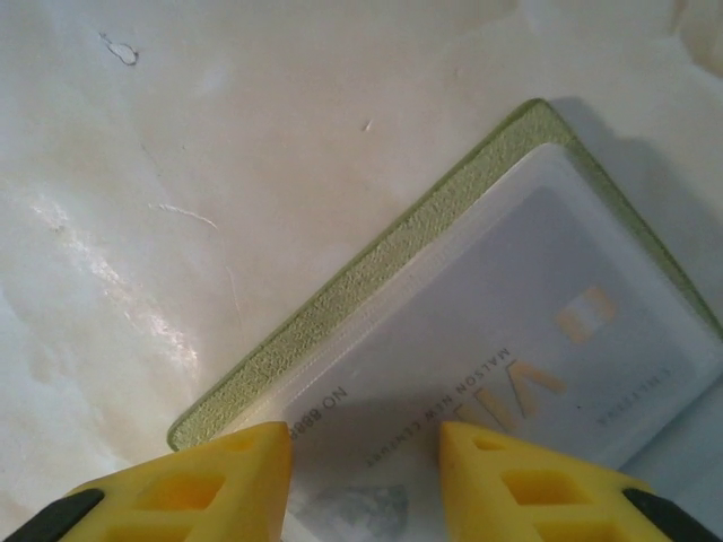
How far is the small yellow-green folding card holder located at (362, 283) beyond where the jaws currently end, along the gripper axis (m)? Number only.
0.013
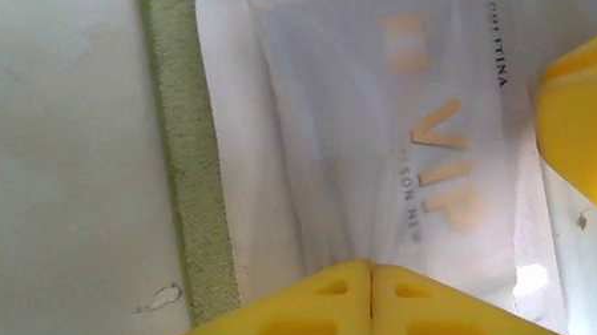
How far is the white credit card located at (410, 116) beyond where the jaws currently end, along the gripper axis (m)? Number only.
0.023
